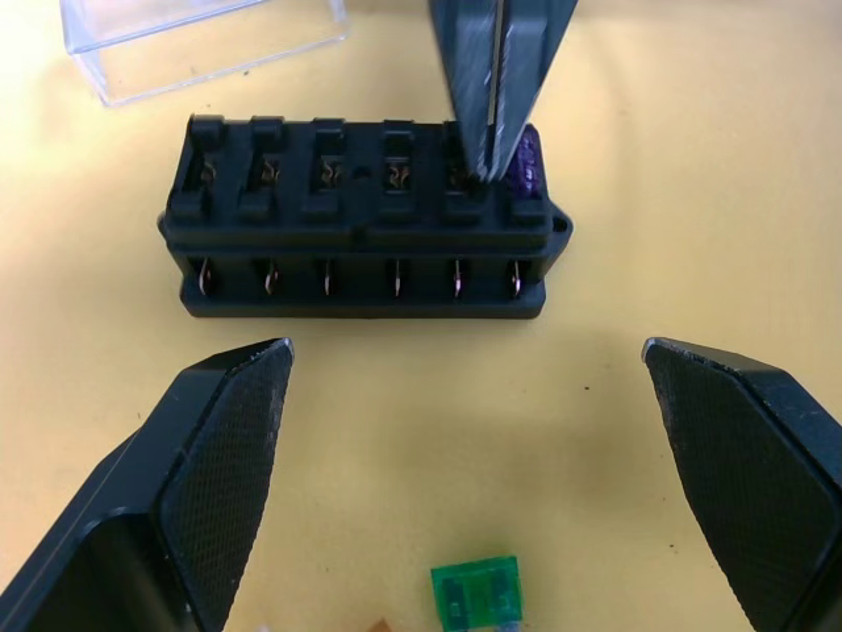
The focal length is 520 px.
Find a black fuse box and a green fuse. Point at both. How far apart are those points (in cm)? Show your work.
Black fuse box: at (322, 217), depth ≈ 10.7 cm
Green fuse: at (478, 593), depth ≈ 9.7 cm
Offset across the image ≈ 7.8 cm
Depth offset = 10.7 − 9.7 = 1.0 cm
Total distance = √(offset across the image² + depth offset²) = √(7.8² + 1.0²) = 7.9 cm
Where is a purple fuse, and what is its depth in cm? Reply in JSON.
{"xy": [524, 177], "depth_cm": 10.9}
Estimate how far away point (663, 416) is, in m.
0.096
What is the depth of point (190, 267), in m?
0.116
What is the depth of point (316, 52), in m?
0.162
